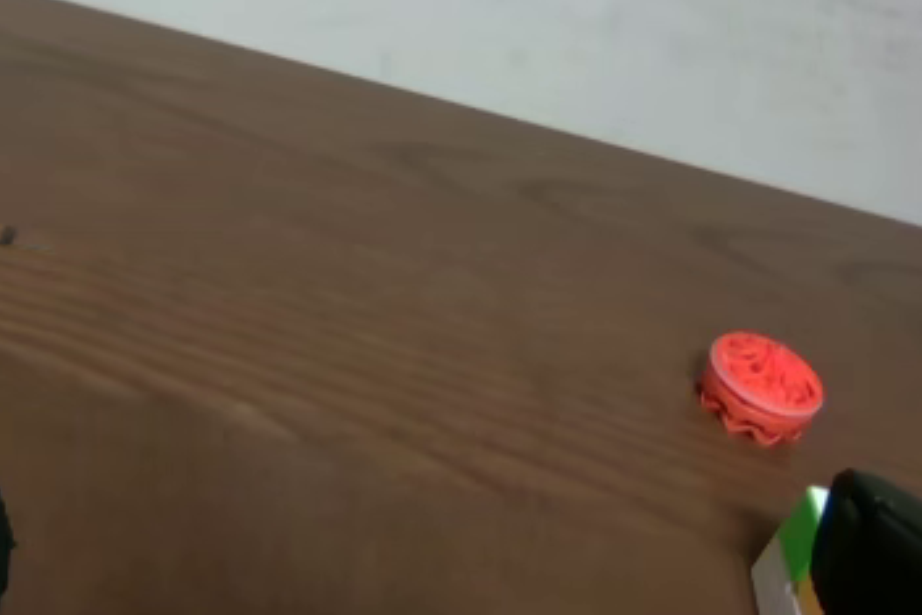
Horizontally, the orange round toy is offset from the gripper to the right.
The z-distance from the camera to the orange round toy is 37.5 cm.
